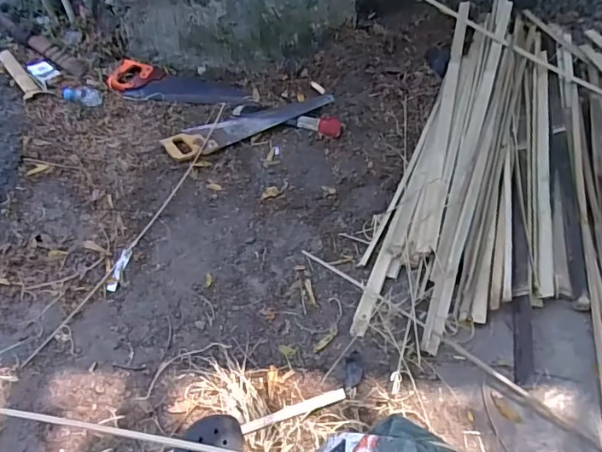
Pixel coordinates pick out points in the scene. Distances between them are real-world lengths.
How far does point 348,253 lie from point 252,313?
28.2 cm

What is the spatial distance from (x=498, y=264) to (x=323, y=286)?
15.68 inches

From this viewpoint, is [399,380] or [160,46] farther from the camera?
[160,46]

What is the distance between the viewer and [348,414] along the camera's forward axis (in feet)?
3.038

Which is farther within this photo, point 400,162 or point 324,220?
point 400,162

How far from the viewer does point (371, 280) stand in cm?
113.9

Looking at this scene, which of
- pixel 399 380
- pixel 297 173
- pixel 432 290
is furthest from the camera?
pixel 297 173

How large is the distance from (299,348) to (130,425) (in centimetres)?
36.2

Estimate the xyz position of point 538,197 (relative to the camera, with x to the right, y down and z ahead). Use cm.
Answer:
(59.2, -7.0, 126.1)

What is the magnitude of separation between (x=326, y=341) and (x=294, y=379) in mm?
113

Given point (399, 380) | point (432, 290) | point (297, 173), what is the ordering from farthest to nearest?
point (297, 173)
point (432, 290)
point (399, 380)

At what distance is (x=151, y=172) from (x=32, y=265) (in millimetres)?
391

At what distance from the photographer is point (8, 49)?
1.589 meters

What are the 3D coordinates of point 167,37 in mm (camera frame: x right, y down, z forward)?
(-441, -625, 1610)

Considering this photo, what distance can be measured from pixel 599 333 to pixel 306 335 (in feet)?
1.988

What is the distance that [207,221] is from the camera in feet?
4.152

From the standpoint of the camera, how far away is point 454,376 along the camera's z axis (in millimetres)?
1005

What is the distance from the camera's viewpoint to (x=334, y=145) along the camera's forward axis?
1.434 meters

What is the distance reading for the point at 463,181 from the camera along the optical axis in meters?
1.275

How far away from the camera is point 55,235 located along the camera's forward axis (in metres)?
1.211

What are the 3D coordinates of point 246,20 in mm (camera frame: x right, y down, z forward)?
(-173, -646, 1545)

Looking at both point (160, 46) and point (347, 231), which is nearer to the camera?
point (347, 231)

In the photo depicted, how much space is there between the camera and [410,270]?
113.3 centimetres
